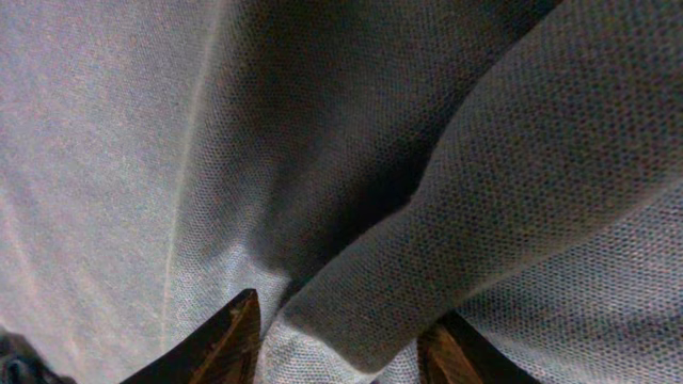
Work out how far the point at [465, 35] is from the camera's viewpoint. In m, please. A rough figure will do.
0.08 metres

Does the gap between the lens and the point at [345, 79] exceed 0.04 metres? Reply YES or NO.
YES

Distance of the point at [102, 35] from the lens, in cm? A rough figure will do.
12 centimetres

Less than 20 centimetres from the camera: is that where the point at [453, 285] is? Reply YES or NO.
YES

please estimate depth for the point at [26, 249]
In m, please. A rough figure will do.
0.17 metres

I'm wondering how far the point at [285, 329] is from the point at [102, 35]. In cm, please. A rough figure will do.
11 centimetres

